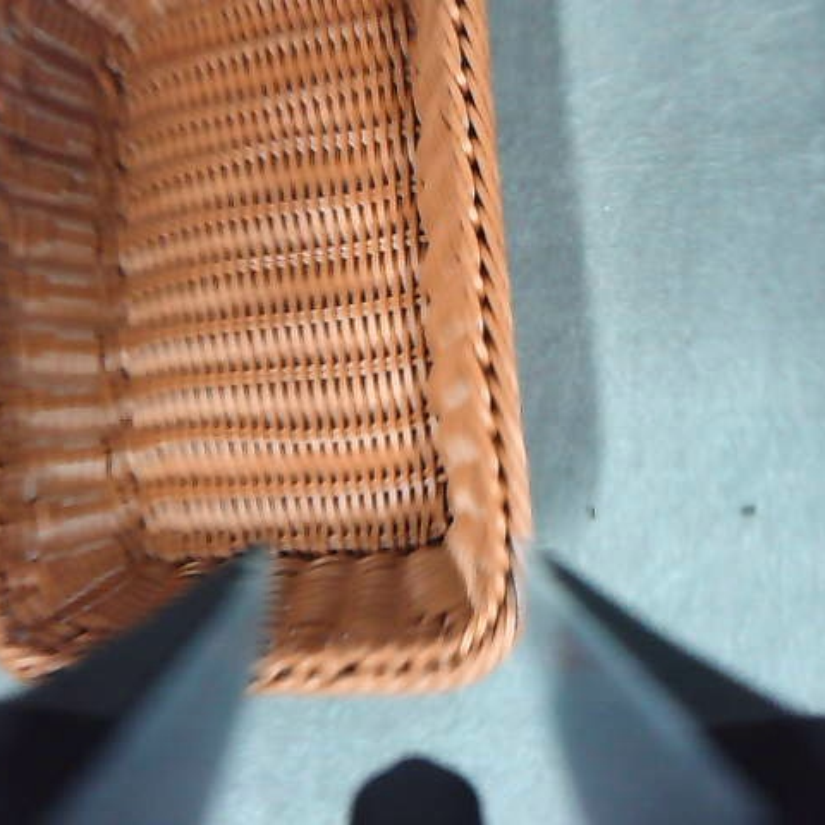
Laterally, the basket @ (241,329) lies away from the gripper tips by 0.065 m left.
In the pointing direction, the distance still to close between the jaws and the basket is 0.180 m.
